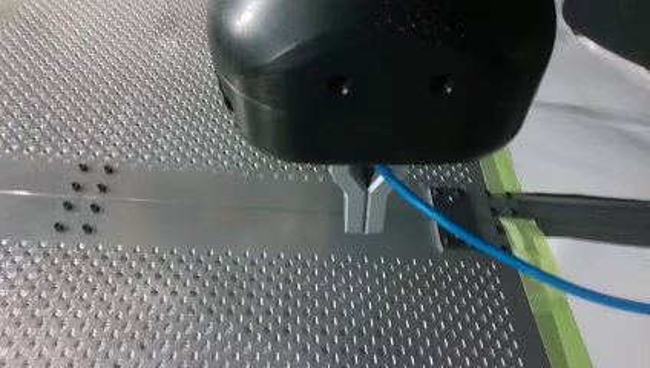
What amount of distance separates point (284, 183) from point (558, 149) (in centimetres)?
43.6

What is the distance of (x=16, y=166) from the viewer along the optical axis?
569mm

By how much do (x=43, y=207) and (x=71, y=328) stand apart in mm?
161

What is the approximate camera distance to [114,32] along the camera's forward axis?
2.481ft

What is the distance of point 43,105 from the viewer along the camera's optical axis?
638mm

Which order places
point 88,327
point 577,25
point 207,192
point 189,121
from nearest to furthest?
1. point 88,327
2. point 207,192
3. point 189,121
4. point 577,25

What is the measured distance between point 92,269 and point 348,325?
281mm

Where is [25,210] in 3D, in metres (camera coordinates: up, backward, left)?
(-0.014, -0.533, 0.348)

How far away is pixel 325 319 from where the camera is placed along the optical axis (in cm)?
50.0

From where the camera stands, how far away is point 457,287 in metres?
0.550

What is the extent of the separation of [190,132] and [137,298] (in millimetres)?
249

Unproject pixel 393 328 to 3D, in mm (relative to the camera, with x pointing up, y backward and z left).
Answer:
(-141, -504, -68)

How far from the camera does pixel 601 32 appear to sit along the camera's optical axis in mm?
972

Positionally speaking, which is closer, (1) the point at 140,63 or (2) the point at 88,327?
(2) the point at 88,327

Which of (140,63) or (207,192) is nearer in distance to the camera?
(207,192)

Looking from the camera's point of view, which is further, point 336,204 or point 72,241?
point 336,204

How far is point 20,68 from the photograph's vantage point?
2.217 feet

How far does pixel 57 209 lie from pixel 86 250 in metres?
0.071

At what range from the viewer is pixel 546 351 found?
20.22 inches

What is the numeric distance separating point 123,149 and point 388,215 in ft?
1.164

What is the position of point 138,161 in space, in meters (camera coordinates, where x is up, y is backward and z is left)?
(0.047, -0.599, 0.246)

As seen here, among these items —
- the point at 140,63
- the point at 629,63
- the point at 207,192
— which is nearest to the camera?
the point at 207,192

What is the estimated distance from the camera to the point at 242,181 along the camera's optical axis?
60.2 cm
